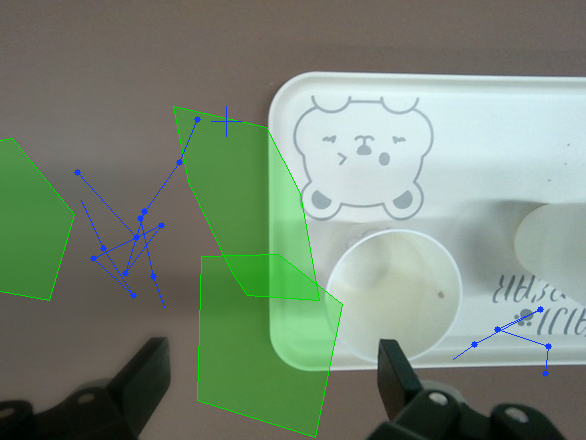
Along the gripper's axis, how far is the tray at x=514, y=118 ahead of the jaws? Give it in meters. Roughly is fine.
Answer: 0.11
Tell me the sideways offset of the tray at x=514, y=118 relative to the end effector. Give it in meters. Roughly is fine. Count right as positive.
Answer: +0.17
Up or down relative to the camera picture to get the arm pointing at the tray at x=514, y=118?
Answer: up
